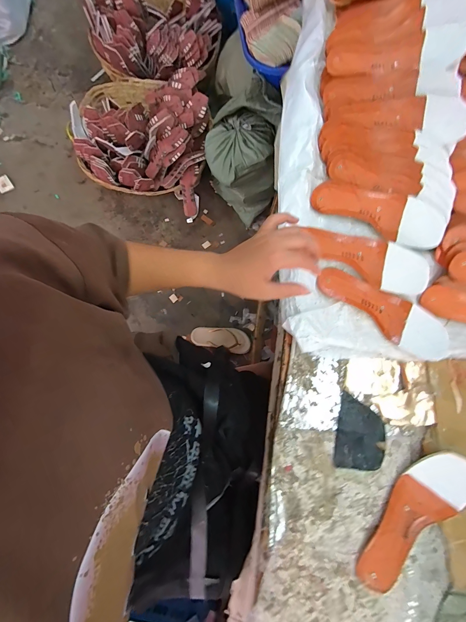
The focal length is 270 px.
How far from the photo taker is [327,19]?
551 mm

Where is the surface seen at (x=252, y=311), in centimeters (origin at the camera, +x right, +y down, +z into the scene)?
(8.7, 0.3, 120.0)

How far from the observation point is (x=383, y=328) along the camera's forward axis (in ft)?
1.512

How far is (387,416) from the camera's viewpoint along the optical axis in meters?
0.439

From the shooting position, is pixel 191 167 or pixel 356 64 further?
pixel 191 167

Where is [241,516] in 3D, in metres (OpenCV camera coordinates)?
(0.016, 0.366, 0.480)

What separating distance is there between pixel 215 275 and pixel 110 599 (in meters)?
0.310

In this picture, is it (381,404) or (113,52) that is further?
(113,52)

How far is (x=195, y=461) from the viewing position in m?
0.427

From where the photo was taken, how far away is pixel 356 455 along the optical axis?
1.395ft

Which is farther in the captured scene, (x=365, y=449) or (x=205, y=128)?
(x=205, y=128)

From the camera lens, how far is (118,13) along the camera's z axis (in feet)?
3.866

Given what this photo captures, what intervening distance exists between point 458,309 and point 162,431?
51.0 cm

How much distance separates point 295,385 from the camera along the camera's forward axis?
1.471 ft

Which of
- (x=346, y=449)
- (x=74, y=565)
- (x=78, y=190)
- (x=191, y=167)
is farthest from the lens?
(x=78, y=190)

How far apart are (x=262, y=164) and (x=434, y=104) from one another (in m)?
0.602

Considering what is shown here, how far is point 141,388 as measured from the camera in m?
0.270

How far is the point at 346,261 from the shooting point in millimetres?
476

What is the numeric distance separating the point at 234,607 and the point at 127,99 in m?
1.787

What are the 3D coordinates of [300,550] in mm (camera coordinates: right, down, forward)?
(99, 353, 398)

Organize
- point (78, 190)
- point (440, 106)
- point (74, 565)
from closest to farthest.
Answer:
point (74, 565) < point (440, 106) < point (78, 190)

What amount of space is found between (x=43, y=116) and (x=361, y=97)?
168.5cm

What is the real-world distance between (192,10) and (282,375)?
166.9cm
